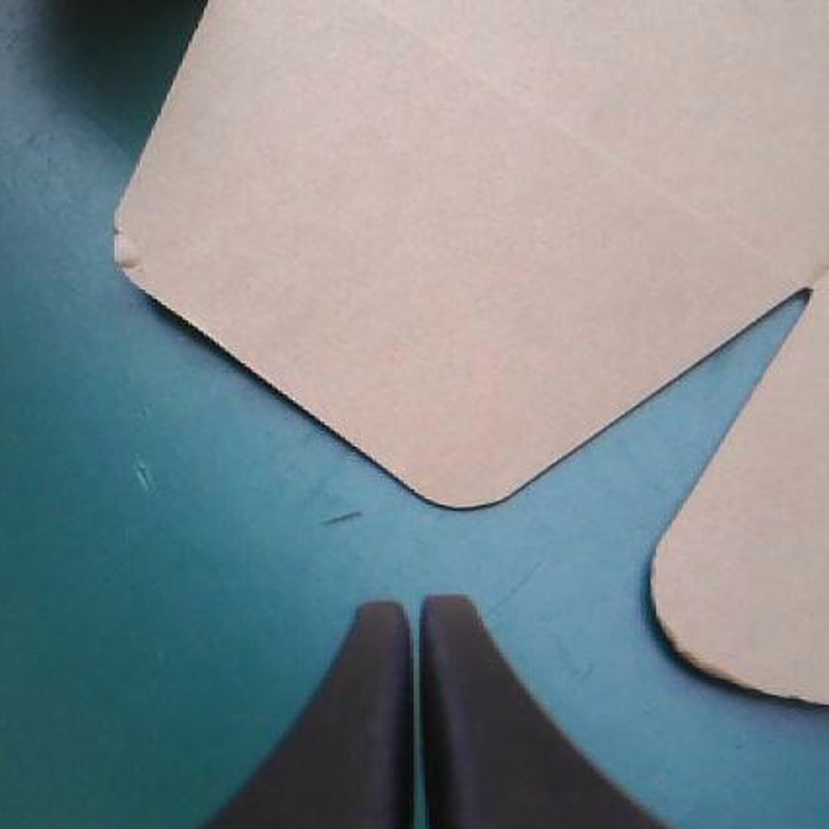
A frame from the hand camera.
**What is the fingertip distance to the box at column 457, row 292 (inches)?**
Approx. 5.7 inches

